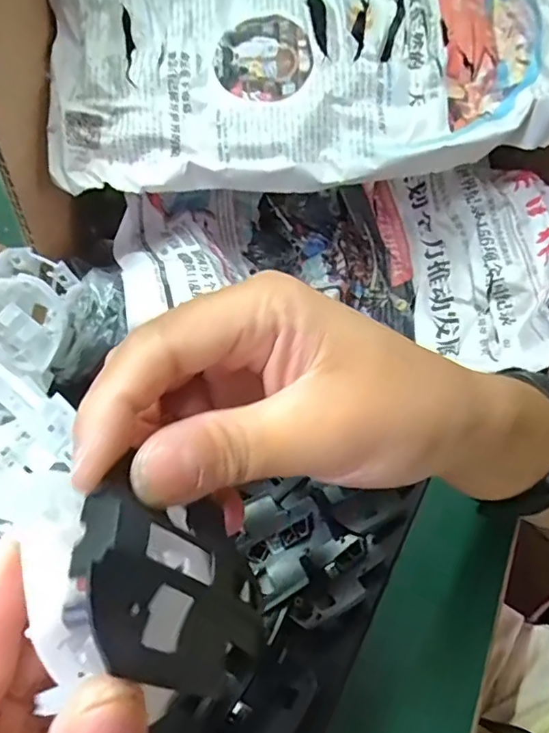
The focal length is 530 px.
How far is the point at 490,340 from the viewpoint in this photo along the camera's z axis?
0.376 m

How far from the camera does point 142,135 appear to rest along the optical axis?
13.91 inches

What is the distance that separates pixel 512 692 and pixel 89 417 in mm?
402

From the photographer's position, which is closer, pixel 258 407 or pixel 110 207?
pixel 258 407

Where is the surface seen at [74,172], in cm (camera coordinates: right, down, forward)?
(-12.9, -12.6, 35.1)

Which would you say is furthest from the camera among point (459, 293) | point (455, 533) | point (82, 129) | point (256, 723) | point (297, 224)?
point (297, 224)

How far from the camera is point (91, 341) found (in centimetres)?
34.7

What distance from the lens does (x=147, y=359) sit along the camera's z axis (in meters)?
0.134

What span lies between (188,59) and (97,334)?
0.194 meters

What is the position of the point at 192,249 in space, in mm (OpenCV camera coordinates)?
(-56, -81, 368)

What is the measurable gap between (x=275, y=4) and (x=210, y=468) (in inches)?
14.14

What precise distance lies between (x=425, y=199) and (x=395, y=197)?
26mm

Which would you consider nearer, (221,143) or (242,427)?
(242,427)

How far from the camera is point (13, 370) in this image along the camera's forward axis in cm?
31.1

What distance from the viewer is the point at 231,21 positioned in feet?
1.217

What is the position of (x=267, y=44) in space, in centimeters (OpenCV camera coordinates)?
(-0.5, -22.0, 36.7)

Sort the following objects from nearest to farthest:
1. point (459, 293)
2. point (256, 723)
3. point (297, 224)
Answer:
point (256, 723), point (459, 293), point (297, 224)

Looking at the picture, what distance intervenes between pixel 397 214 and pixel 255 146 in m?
0.138

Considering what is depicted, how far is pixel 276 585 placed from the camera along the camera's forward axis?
0.909 ft

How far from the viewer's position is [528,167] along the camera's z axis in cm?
39.6

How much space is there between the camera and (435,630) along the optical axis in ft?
0.929

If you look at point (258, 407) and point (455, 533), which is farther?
point (455, 533)

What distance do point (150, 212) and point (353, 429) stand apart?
1.106 feet
